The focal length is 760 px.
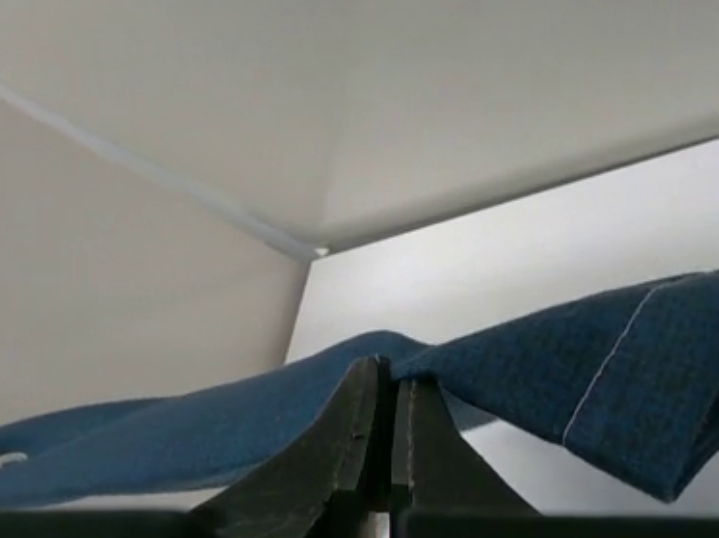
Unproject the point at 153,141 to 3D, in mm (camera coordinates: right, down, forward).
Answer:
(-245, -152, 929)

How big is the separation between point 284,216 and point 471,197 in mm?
284

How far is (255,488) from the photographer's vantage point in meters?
0.085

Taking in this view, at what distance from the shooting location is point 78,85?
2.782ft

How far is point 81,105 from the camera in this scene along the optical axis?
0.887m

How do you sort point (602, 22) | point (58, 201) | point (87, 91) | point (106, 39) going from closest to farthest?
point (602, 22)
point (106, 39)
point (87, 91)
point (58, 201)

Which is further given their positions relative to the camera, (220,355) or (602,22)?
(220,355)

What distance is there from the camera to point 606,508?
58.6 cm

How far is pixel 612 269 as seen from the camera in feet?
2.270

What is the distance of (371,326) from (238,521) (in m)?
0.864

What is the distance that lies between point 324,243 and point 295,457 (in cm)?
100.5

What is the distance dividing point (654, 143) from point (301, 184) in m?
0.428

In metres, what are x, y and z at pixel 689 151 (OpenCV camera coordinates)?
(0.308, -0.110, 0.685)

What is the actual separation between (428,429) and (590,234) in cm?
66.6

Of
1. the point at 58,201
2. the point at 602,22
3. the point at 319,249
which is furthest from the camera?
the point at 319,249

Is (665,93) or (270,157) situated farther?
(270,157)

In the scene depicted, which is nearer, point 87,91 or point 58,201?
point 87,91

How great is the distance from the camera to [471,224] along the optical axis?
879 millimetres

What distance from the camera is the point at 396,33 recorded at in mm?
654

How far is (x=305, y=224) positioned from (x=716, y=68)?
58.8 cm

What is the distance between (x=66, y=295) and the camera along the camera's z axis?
2.980 feet

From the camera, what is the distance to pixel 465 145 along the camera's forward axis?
783 mm

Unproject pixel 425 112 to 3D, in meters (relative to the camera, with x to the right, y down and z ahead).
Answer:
(0.066, -0.154, 0.749)
